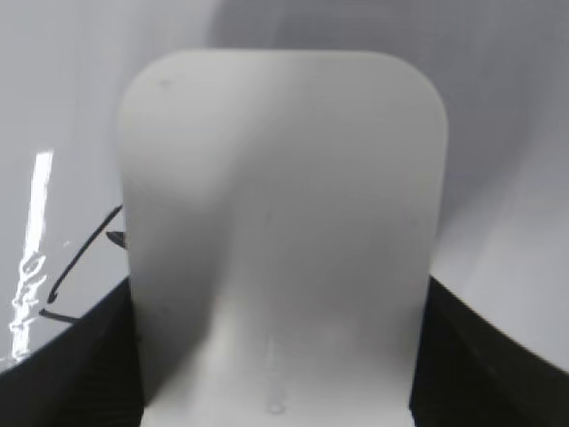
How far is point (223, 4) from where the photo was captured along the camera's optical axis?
0.443ft

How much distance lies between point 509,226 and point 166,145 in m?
0.106

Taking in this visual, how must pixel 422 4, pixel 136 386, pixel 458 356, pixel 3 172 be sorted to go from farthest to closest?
pixel 3 172 → pixel 422 4 → pixel 136 386 → pixel 458 356

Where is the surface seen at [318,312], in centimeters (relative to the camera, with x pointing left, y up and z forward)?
(-0.7, -2.1, 10.1)

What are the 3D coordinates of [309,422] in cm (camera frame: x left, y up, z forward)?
(-0.6, -4.7, 10.9)

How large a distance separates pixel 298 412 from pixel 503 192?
3.39 inches

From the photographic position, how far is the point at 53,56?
0.483 feet

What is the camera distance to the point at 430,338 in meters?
0.094

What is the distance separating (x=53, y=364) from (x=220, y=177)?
4.3 cm

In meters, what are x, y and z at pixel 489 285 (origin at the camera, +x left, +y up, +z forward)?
(-0.064, -0.023, 0.151)

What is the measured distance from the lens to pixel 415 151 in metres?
0.091

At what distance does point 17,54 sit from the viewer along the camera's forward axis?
14.9 cm

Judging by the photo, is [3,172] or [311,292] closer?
[311,292]

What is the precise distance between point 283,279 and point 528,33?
0.094 m

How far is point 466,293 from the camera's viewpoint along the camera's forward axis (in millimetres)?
153

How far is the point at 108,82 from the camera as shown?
14.7 centimetres

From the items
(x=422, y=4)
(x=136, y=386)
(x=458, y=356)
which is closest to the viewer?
(x=458, y=356)

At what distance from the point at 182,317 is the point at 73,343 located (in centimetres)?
2.3

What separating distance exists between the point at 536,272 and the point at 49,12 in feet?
0.550

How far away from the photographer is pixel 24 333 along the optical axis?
18.5cm

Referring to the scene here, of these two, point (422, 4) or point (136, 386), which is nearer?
point (136, 386)

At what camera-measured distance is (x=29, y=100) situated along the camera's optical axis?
0.153 m
